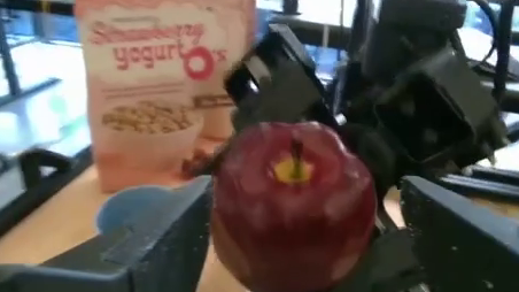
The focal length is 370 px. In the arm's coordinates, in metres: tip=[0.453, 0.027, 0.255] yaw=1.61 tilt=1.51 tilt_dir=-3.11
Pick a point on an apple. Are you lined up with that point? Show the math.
Apple: pixel (292, 206)
Spot straight below the gripper: (297, 250)
Error right in the picture ≈ -0.003 m
Error up in the picture ≈ 0.009 m
Picture right, in the arm's axes = (cos(yaw), sin(yaw)) = (cos(1.61), sin(1.61)) = (-0.039, 0.999)
Picture up, in the arm's axes = (-sin(yaw), cos(yaw)) = (-0.999, -0.039)
Move = error right * picture right + error up * picture up = -0.003 * (-0.039, 0.999) + 0.009 * (-0.999, -0.039) = (-0.009, -0.003) m
Target = tip + move = (0.453, 0.027) + (-0.009, -0.003) = (0.444, 0.024) m
Distance to move = sqrt((-0.009)^2 + (-0.003)^2) = 0.009 m
Lined up (within 0.02 m)? 0.009 < 0.02, so yes
